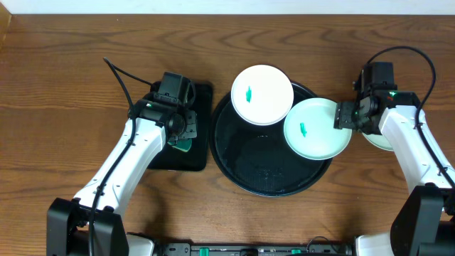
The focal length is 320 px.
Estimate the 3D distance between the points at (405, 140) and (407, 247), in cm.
16.2
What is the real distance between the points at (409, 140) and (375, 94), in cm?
13.0
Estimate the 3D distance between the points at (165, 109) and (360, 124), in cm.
44.3
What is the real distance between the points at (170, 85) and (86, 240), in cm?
31.1
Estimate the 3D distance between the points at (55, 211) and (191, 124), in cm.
38.0
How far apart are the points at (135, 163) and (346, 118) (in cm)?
51.1
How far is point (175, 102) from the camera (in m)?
0.627
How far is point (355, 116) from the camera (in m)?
0.742
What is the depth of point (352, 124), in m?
0.766
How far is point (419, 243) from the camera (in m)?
0.436
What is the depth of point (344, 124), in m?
0.768
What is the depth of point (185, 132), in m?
0.748
